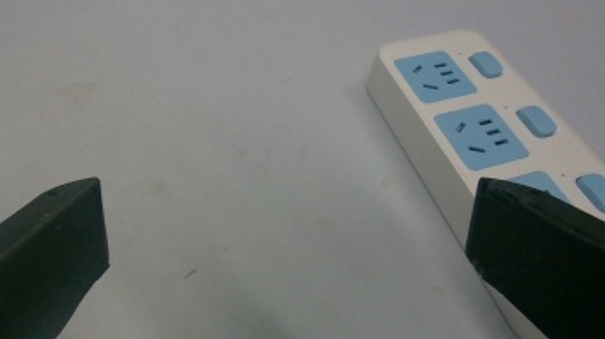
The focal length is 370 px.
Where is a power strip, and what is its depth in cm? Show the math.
Position in the image: (473, 124)
Opposite edges: (424, 181), (547, 106)
Apparent size = sqrt((547 - 424)^2 + (181 - 106)^2) = 144 px
True size ≈ 7.5 cm
Depth = focal length * true size / apparent size = 370 * 7.5 / 144 = 19.3 cm
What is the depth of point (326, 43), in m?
0.259
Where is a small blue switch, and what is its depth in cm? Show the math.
Position in the image: (535, 118)
Opposite edges: (524, 108), (549, 134)
Apparent size = sqrt((549 - 524)^2 + (134 - 108)^2) = 36 px
True size ≈ 1.7 cm
Depth = focal length * true size / apparent size = 370 * 1.7 / 36 = 17.5 cm
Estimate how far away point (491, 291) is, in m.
0.168
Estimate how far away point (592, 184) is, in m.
0.165
